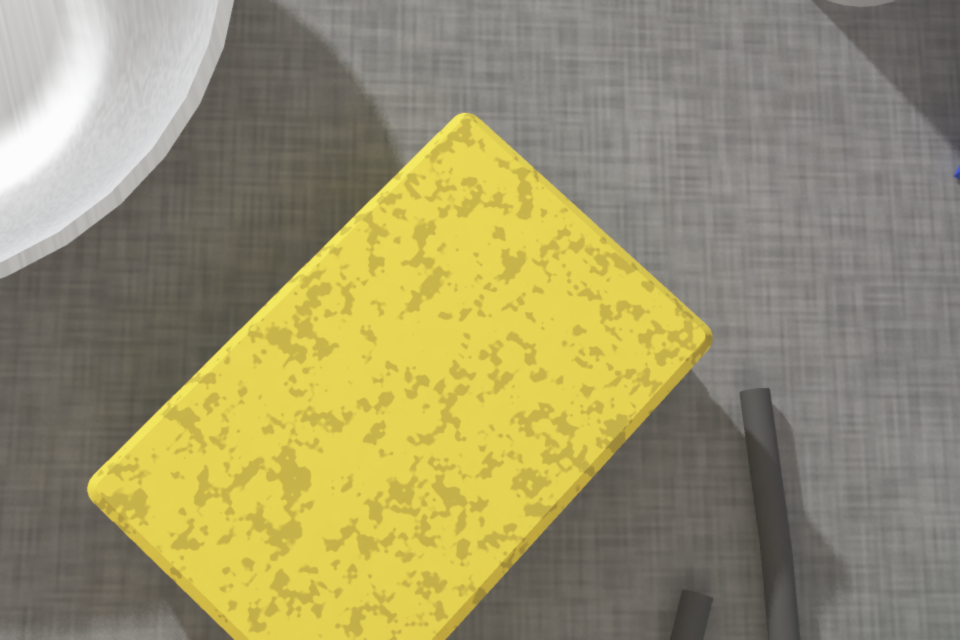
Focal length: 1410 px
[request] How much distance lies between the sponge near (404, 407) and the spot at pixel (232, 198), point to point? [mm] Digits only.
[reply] 70
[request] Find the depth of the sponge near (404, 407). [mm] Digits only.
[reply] 273
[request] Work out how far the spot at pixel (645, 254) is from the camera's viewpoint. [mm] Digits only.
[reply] 315
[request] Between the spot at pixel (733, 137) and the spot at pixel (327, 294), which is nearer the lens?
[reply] spot at pixel (327, 294)
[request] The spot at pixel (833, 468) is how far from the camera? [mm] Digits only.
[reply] 308
